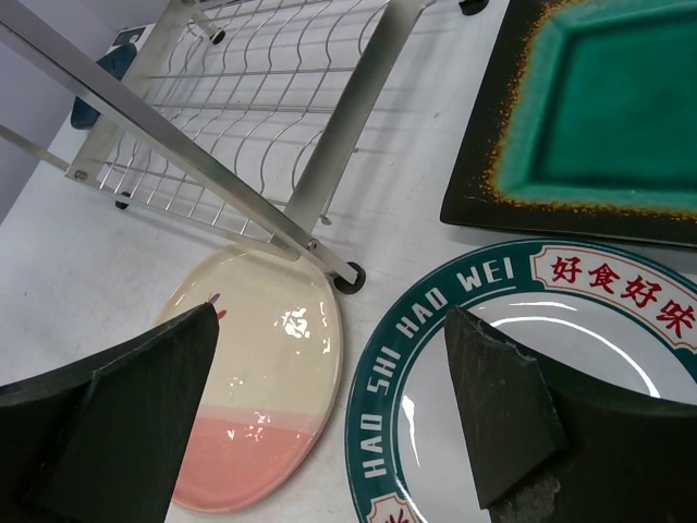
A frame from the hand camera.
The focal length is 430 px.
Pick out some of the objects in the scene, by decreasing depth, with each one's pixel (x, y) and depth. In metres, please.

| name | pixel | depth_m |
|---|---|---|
| dark blue object | [117, 62] | 0.675 |
| metal dish rack | [241, 121] | 0.475 |
| pink and cream plate | [269, 394] | 0.310 |
| green square plate | [584, 118] | 0.261 |
| white plate green rim | [649, 294] | 0.203 |

